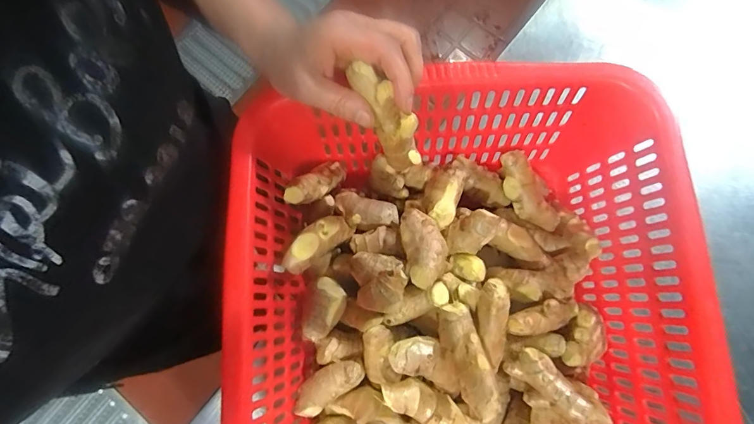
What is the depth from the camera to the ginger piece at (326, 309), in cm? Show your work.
Edges: (334, 280), (310, 341)
True size parallel to the image plane ≈ 5.7 cm
Apparent size = √((334 − 310)² + (341 − 280)²) = 66 px
Focal length ≈ 430 px
Depth = focal length × true size / apparent size = 430 × 5.7 / 66 = 37.1 cm
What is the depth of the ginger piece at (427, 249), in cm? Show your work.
Edges: (412, 208), (427, 289)
True size parallel to the image plane ≈ 7.1 cm
Apparent size = √((427 − 412)² + (289 − 208)²) = 82 px
Depth = focal length × true size / apparent size = 430 × 7.1 / 82 = 37.2 cm
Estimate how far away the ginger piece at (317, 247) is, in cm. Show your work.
Edges: (281, 266), (345, 219)
True size parallel to the image plane ≈ 6.5 cm
Apparent size = √((345 − 281)² + (266 − 219)²) = 79 px
Depth = focal length × true size / apparent size = 430 × 6.5 / 79 = 35.4 cm
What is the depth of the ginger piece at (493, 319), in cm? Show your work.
Edges: (502, 281), (492, 367)
True size parallel to the image plane ≈ 7.1 cm
Apparent size = √((502 − 492)² + (367 − 281)²) = 87 px
Depth = focal length × true size / apparent size = 430 × 7.1 / 87 = 35.1 cm
